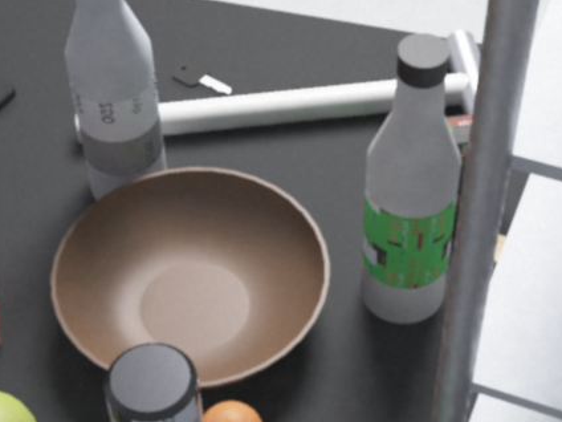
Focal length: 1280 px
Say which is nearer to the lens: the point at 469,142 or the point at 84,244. The point at 469,142.
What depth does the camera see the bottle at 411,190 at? Approximately 79.7 cm.
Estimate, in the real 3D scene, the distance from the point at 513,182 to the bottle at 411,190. I get 21.5 cm.
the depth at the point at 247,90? The camera is 105.9 cm from the point at 247,90.
